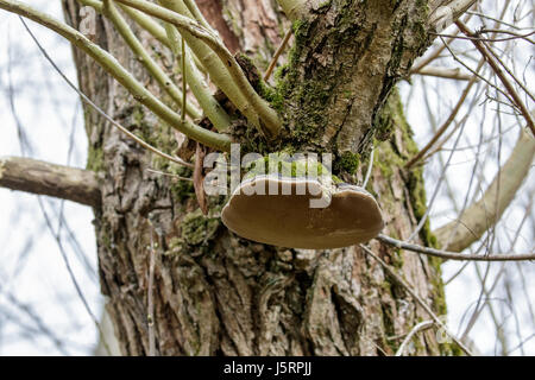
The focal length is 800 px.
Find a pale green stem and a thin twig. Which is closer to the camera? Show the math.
Pale green stem: at (199, 83), depth ≈ 86.5 cm
Thin twig: at (416, 298), depth ≈ 102.7 cm
Compare the depths: 86.5 < 102.7
Answer: pale green stem
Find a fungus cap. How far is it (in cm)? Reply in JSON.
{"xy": [299, 213], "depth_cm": 75.9}
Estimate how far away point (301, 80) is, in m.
0.83
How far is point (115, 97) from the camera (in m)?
1.19
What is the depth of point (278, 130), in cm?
81.9
